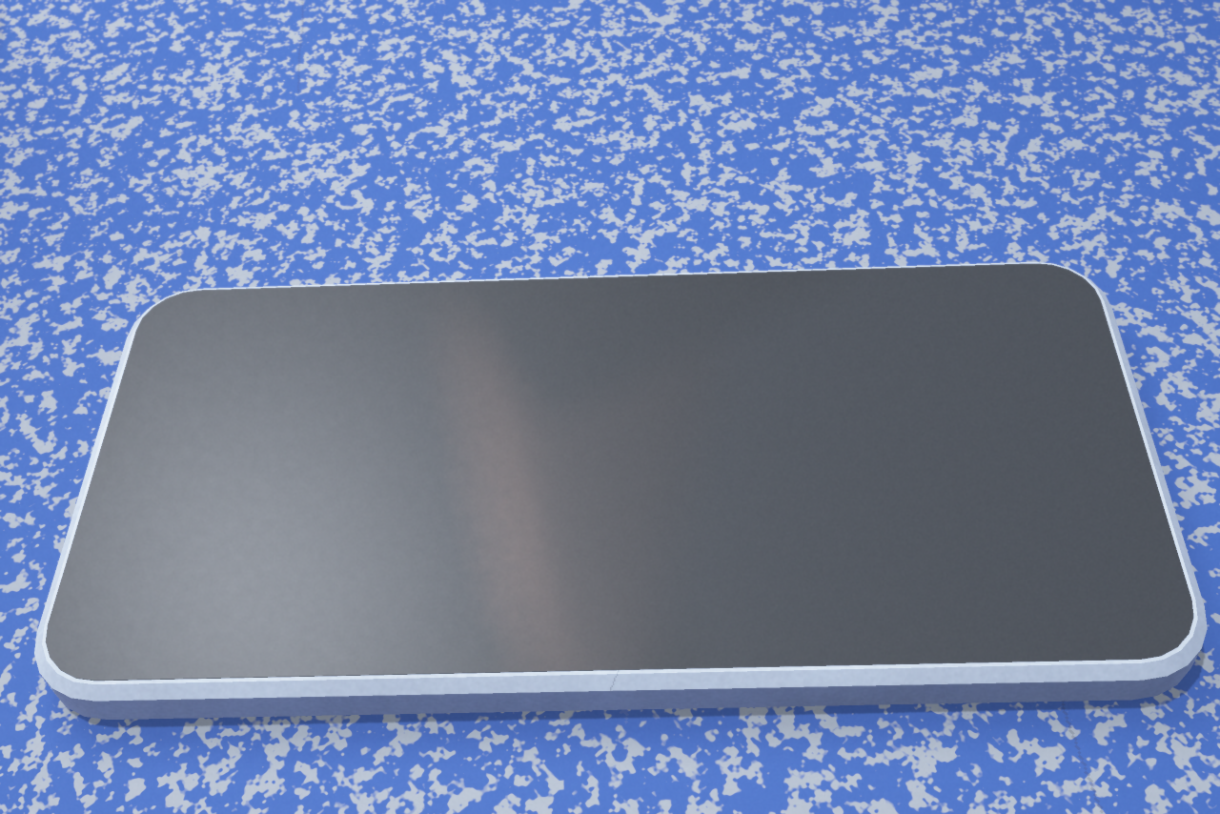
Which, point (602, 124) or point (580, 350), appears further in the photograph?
point (602, 124)

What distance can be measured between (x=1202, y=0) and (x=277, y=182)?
0.18 m

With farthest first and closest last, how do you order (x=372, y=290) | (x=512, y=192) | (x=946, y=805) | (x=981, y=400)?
(x=512, y=192), (x=372, y=290), (x=981, y=400), (x=946, y=805)

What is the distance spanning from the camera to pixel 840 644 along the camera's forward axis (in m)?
0.17

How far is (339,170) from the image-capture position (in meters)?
0.25

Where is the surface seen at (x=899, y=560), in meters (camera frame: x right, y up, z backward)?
(0.037, -0.020, -0.181)

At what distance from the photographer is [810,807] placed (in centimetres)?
16.9

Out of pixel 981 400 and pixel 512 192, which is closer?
pixel 981 400

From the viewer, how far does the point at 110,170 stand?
0.827 ft

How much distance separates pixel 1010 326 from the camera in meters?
0.21

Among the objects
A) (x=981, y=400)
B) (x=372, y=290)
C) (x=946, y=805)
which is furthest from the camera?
(x=372, y=290)

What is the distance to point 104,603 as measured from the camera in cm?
18.3

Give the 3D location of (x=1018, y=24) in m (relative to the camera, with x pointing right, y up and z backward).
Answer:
(0.078, 0.073, -0.266)

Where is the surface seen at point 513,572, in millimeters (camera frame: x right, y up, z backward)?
(-13, -22, -183)

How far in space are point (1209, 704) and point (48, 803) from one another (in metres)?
0.14

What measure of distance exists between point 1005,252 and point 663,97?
70mm

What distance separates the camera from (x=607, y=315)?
212mm

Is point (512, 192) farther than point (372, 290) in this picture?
Yes

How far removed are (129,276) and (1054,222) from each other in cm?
15.4

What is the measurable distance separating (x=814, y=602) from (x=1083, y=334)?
0.06 metres

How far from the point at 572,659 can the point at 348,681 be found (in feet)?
0.09

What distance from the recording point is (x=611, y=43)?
26.9 centimetres

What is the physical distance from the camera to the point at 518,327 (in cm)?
21.1
